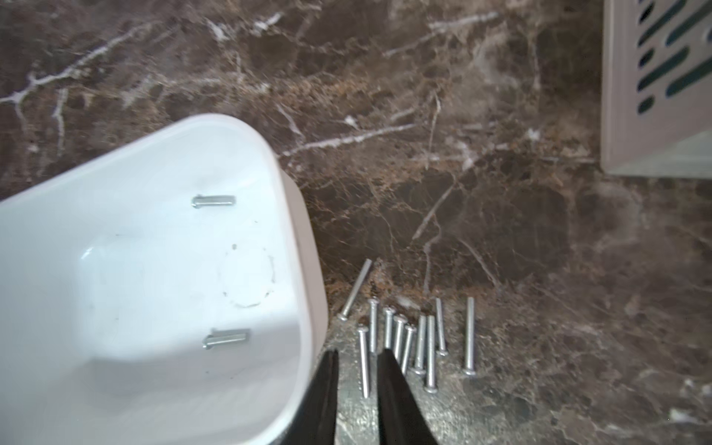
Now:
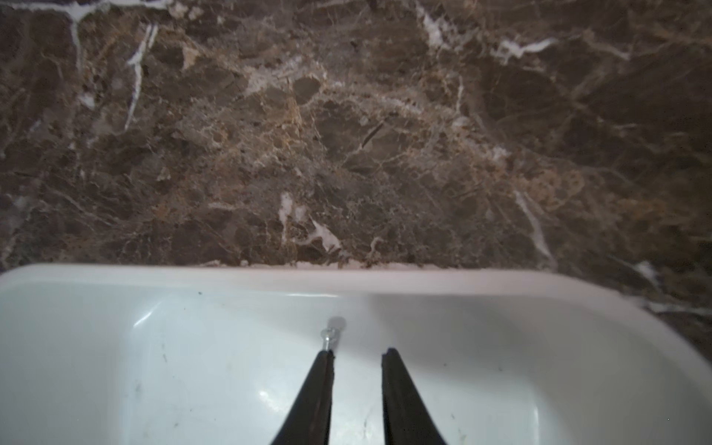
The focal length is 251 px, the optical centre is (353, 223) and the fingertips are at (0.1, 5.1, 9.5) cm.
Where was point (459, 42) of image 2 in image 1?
[234, 33]
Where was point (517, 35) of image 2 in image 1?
[261, 16]
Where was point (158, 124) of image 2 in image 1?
[77, 145]
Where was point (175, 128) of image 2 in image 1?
[87, 144]
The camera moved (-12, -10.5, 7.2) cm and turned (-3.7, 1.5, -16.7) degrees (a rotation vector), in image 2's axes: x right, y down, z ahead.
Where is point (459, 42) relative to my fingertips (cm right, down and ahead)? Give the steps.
In image 1: (234, 33)
Lens distortion: small
Corrected for the turn = (234, 33) rotated by (3.7, -1.5, 16.7) degrees = (285, -26)
Disparity in x = 285 − 459 = -174 px
Pixels from centre = 285 − 353 = -68 px
Depth = (focal length × move right − pixels from centre × move ahead) / disparity = (251 × (-12) − (-68) × 7.2) / (-174) = (-3012 − (-489.6)) / (-174) = -2522.4 / (-174) = 14.5 cm
Right of the camera ≈ 6.2 cm
Down from the camera ≈ -9.7 cm
From the fingertips = (right, down, depth) − fingertips = (6.2, -9.7, 14.5) − (0.1, 5.1, 9.5) = (6.1, -14.8, 5.0) cm
Between the fingers? no
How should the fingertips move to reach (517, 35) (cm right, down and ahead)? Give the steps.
In image 1: (261, 16)
Lens distortion: small
Corrected for the turn = (261, 16) rotated by (3.7, -1.5, 16.7) degrees = (318, -35)
Disparity in x = 318 − 517 = -199 px
Pixels from centre = 318 − 353 = -35 px
Depth = (focal length × move right − pixels from centre × move ahead) / disparity = (251 × (-12) − (-35) × 7.2) / (-199) = (-3012 − (-252)) / (-199) = -2760 / (-199) = 13.9 cm
Right of the camera ≈ 9.1 cm
Down from the camera ≈ -9.8 cm
From the fingertips = (right, down, depth) − fingertips = (9.1, -9.8, 13.9) − (0.1, 5.1, 9.5) = (9.0, -14.9, 4.4) cm
Between the fingers? no
